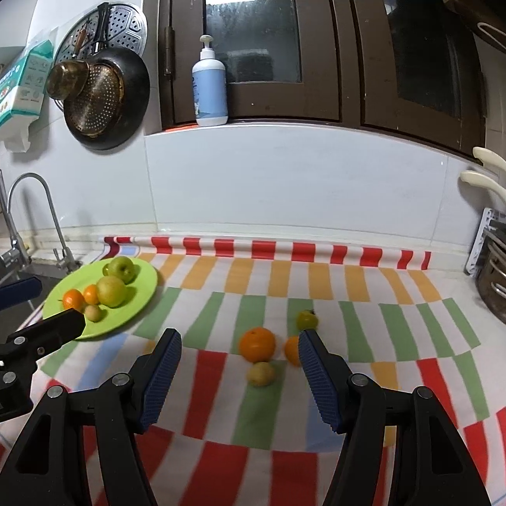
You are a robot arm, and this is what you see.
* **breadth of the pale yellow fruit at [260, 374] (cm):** 3.0
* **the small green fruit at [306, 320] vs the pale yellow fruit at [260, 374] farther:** small green fruit
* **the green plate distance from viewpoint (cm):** 37.8
